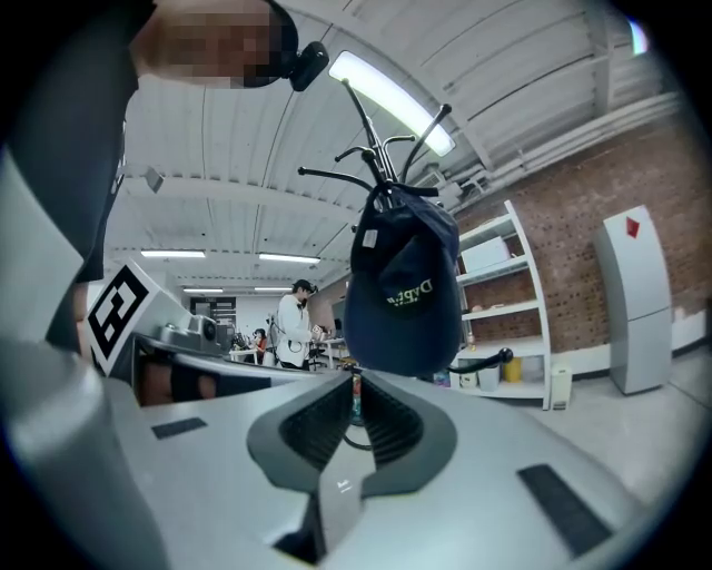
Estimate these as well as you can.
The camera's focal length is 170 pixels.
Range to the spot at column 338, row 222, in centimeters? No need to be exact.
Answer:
284 centimeters
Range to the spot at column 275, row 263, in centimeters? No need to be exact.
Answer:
398 centimeters
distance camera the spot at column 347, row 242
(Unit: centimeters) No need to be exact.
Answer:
356 centimeters
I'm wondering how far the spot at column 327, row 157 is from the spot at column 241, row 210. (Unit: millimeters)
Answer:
1476 millimeters
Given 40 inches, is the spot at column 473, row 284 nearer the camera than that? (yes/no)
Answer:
no
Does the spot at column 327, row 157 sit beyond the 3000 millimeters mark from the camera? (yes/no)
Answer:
no
